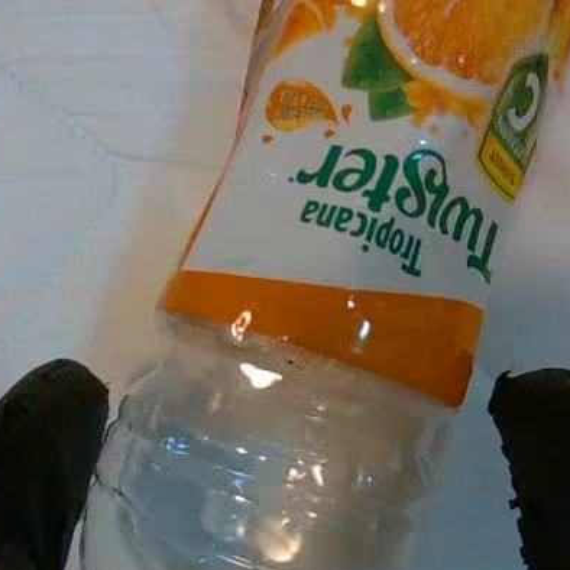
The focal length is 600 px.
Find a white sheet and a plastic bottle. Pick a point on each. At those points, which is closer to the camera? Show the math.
White sheet: at (9, 158), depth ~ 14.0 cm
Plastic bottle: at (253, 531), depth ~ 9.1 cm
Compare the depths: 9.1 < 14.0
Closer to the camera: plastic bottle
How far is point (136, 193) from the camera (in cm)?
13.6
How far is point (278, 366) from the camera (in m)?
0.089
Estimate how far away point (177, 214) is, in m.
0.134
